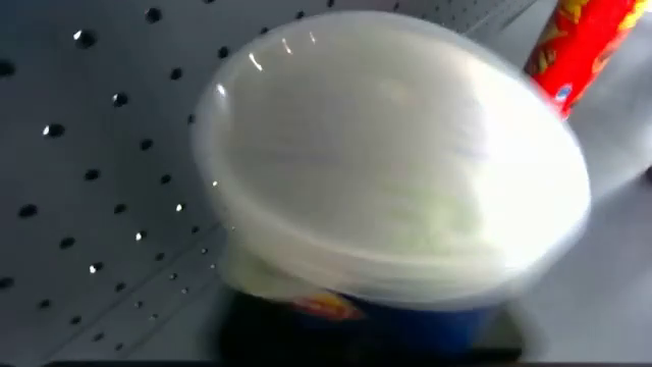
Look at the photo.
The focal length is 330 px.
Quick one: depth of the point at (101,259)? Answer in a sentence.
The point at (101,259) sits about 194 millimetres away.

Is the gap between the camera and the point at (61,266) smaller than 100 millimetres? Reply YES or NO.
NO

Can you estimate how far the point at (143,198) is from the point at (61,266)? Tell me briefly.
Roughly 52 millimetres.

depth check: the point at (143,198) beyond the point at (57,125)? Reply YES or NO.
YES

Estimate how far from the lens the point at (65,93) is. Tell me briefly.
Estimated at 140 millimetres.

